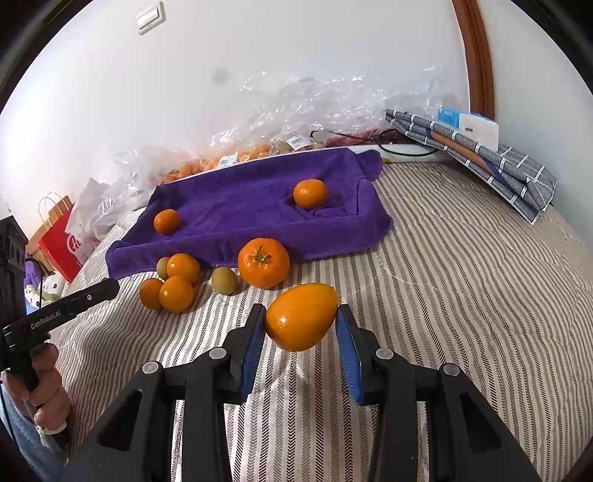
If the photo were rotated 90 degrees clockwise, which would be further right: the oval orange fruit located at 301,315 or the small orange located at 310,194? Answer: the small orange
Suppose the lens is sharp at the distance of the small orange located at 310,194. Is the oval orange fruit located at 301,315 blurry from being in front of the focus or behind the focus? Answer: in front of the focus
